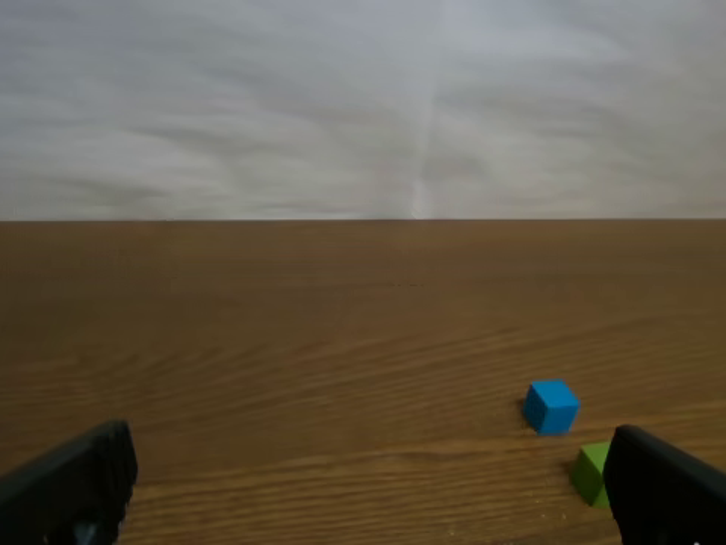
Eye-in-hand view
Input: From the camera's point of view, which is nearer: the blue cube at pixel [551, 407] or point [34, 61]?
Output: blue cube at pixel [551, 407]
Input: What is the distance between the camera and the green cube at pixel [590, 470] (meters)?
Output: 0.308
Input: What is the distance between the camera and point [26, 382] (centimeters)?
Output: 35.0
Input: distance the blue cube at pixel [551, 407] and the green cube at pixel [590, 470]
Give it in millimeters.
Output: 49
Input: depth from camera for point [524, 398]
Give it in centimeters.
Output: 38.8
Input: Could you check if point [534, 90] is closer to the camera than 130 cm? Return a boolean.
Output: true
